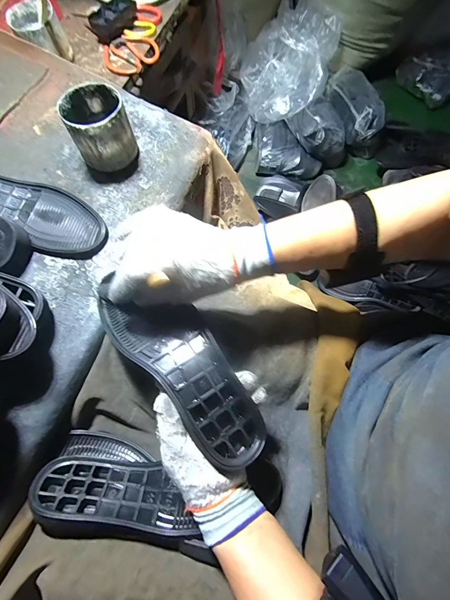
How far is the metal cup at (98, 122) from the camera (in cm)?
45.7
